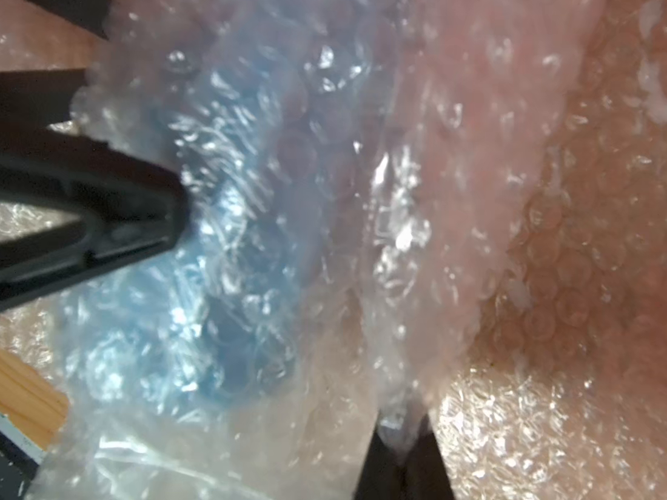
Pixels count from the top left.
Query: In this photo, does the point at [623, 351] lie less than 9 centimetres from the point the shot was taken from?
Result: No.
Query: Is the point at [605, 217] more remote from the camera than the point at [489, 359]?
Result: No.
Query: Please tell me the depth of the point at [550, 442] as seen from the camera. In cm, please. Roughly is fine. Leave out the unit.
Result: 13
Query: How much is the distance from the point at [584, 395] to the point at [394, 479] (cm)? Roughly is fine. Leave out the unit.
Result: 8
Query: Estimate the real-world distance between the point at [605, 217] and the point at [623, 351]. In cm, please. Roughly is fine. Leave out the unit.
Result: 4
Query: Is the point at [529, 436] in excess of 6 centimetres from the lens?
Result: Yes.
Query: Estimate the real-world distance between the point at [529, 436] and the point at [489, 359]. In cm, please. Roughly is fine. Leave out the unit.
Result: 3
Query: Need the camera-distance difference: the point at [584, 395] minus the point at [394, 479]. In cm, please. Roughly is fine. Leave out the unit.
Result: 4
